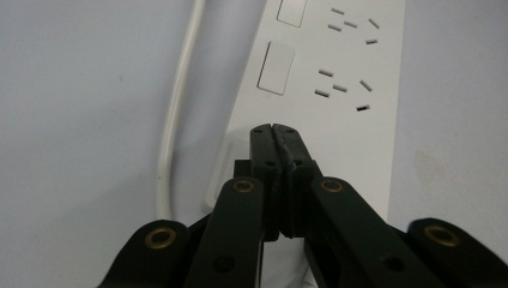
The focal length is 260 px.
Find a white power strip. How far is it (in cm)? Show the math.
Pixel: (320, 87)
Opposite edges: (237, 97), (396, 110)
Size in the image = √((396 − 237)² + (110 − 97)²) = 160 px
Physical size ≈ 8.5 cm
Depth = focal length × physical size / size in the image = 260 × 8.5 / 160 = 13.8 cm
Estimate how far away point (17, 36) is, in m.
0.14
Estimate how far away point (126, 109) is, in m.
0.14
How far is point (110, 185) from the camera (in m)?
0.13
